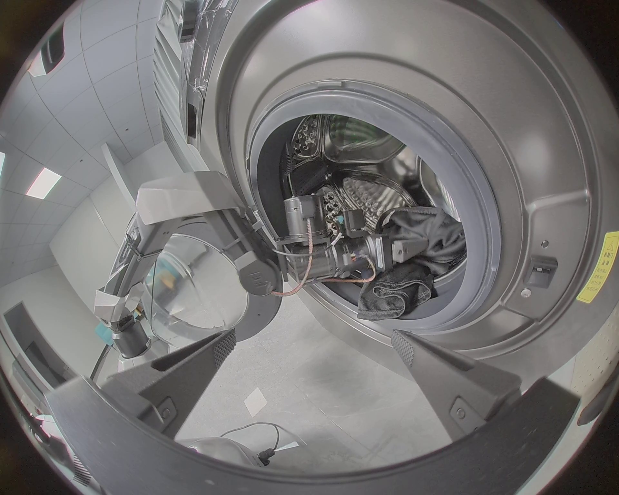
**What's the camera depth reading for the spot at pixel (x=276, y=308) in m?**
0.421 m

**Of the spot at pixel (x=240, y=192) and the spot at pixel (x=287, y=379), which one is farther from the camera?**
The spot at pixel (x=287, y=379)

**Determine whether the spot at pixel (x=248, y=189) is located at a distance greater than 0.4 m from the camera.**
No

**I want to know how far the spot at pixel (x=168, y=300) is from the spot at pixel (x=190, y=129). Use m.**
0.433 m

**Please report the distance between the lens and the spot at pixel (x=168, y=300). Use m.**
0.368 m

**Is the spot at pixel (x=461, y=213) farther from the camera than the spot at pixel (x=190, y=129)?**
No

